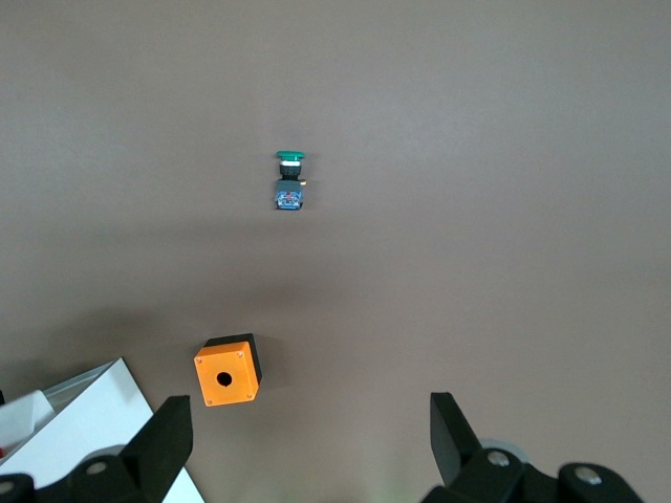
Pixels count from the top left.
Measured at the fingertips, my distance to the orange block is 43.6 centimetres.
